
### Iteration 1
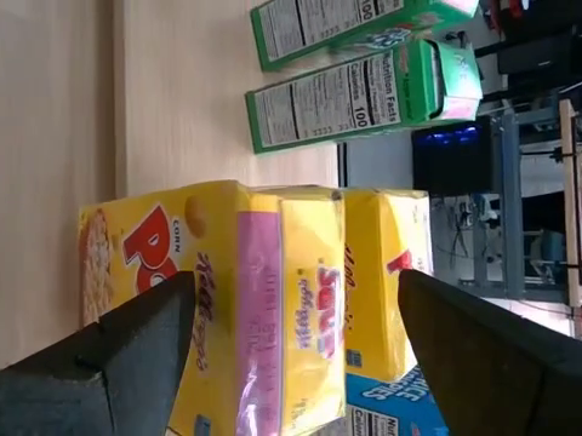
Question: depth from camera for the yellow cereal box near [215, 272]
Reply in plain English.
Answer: 10.4 cm, roughly.

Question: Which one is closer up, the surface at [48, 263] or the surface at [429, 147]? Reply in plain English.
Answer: The surface at [48, 263] is in front.

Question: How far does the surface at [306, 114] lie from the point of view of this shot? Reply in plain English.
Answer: That's 23.3 cm.


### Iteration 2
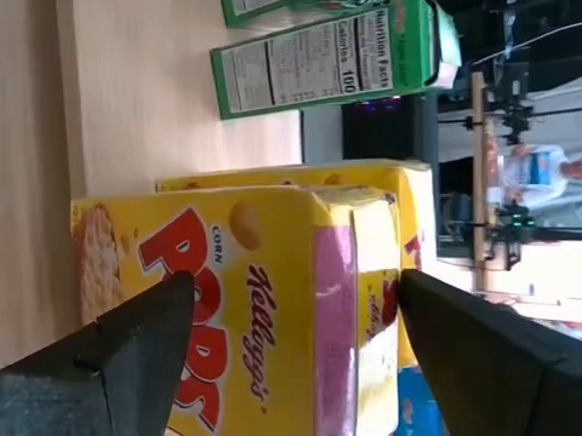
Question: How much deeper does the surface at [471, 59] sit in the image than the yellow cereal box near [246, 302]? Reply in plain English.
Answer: The surface at [471, 59] is farther by 292.9 cm.

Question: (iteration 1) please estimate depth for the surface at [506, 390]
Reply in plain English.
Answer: 6.8 cm, roughly.

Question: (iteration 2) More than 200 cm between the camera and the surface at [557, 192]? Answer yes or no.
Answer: yes

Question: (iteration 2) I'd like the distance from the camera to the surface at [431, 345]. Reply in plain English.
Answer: The surface at [431, 345] sits about 9.1 cm away.

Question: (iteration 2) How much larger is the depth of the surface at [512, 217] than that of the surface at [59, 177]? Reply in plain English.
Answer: Around 283.3 cm, I think.

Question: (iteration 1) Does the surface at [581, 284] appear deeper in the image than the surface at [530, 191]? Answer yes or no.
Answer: no

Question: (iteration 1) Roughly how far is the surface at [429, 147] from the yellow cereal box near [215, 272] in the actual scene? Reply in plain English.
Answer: Best guess: 286.3 cm.

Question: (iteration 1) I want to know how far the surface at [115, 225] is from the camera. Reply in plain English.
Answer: Roughly 14.5 cm from the viewpoint.

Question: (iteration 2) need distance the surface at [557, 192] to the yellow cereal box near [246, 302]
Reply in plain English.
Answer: approx 339.7 cm

